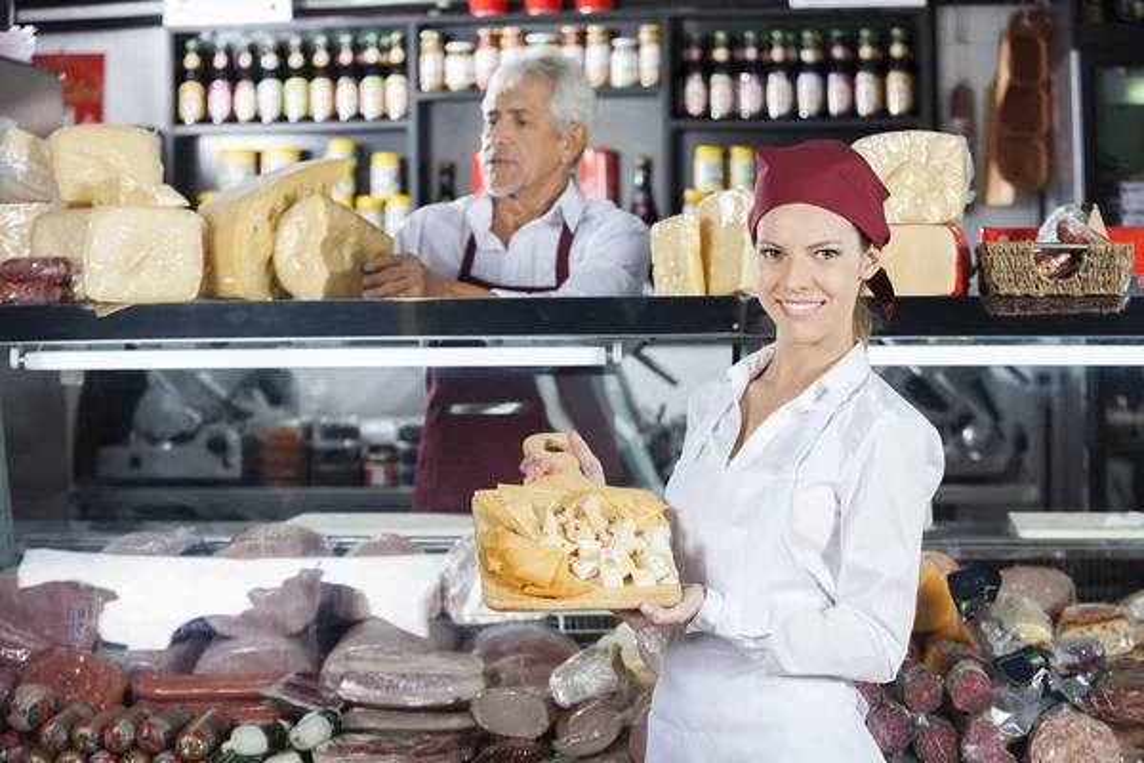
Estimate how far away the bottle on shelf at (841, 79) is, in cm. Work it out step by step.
Edges: (840, 29), (840, 118)
Real size ≈ 34.9 cm
Apparent size = 118 - 29 = 89 px
Focal length ≈ 1330 px
Distance = focal length * real size / apparent size = 1330 * 34.9 / 89 = 521.5 cm
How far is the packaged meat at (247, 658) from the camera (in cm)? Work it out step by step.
Edges: (197, 660), (315, 662)
Real size ≈ 21.3 cm
Apparent size = sqrt((315 - 197)^2 + (662 - 660)^2) = 118 px
Distance = focal length * real size / apparent size = 1330 * 21.3 / 118 = 240.1 cm
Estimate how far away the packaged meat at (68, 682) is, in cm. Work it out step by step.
Edges: (22, 671), (128, 685)
Real size ≈ 19.1 cm
Apparent size = sqrt((128 - 22)^2 + (685 - 671)^2) = 107 px
Distance = focal length * real size / apparent size = 1330 * 19.1 / 107 = 237.4 cm
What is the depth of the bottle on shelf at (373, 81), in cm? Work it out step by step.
Edges: (370, 32), (371, 120)
Real size ≈ 35.6 cm
Apparent size = sqrt((371 - 370)^2 + (120 - 32)^2) = 88 px
Distance = focal length * real size / apparent size = 1330 * 35.6 / 88 = 538.0 cm
